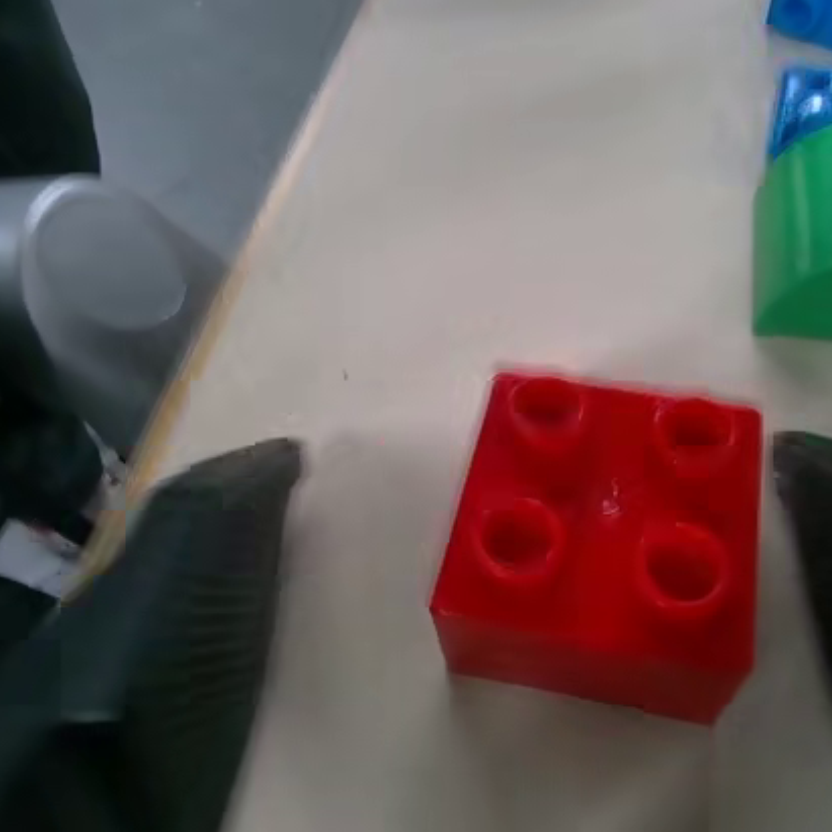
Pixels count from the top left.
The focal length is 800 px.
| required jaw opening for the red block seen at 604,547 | 3.0 centimeters. |
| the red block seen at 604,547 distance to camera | 8.1 centimeters. |
